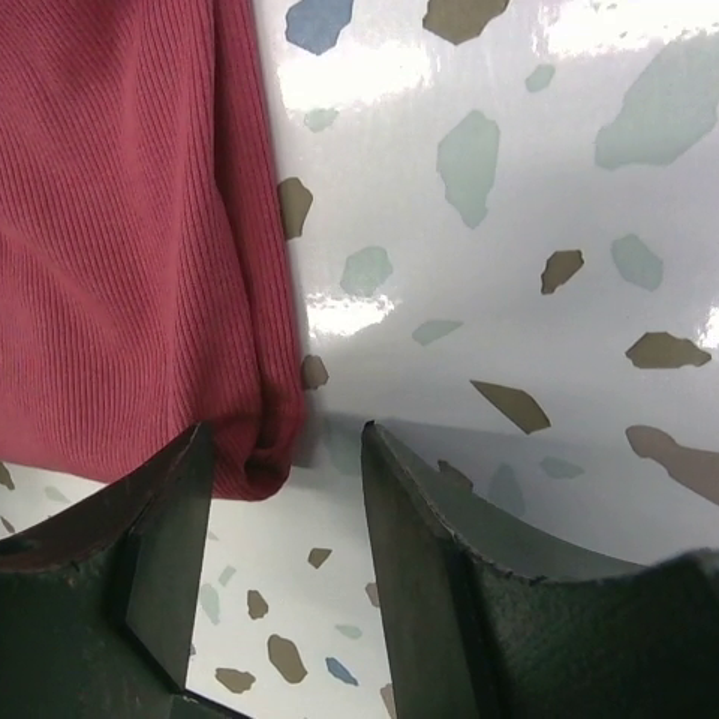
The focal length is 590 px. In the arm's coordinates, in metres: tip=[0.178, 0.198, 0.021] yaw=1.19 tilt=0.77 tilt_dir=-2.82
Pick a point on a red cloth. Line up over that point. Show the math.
Red cloth: pixel (42, 173)
Going straight down, the gripper lands at: (301, 429)
Offset right in the image ≈ -0.069 m
Offset up in the image ≈ 0.064 m
Image right, in the arm's axes = (cos(yaw), sin(yaw)) = (cos(1.19), sin(1.19)) = (0.372, 0.928)
Image up, in the arm's axes = (-sin(yaw), cos(yaw)) = (-0.928, 0.372)
Move = offset right × image right + offset up × image up = -0.069 × (0.372, 0.928) + 0.064 × (-0.928, 0.372) = (-0.085, -0.040) m
Target = tip + move = (0.178, 0.198) + (-0.085, -0.040) = (0.093, 0.158) m
Length of the move = √((-0.085)² + (-0.040)²) = 0.094 m
Lined up before the move (within 0.02 m)? 0.094 ≥ 0.02, so no
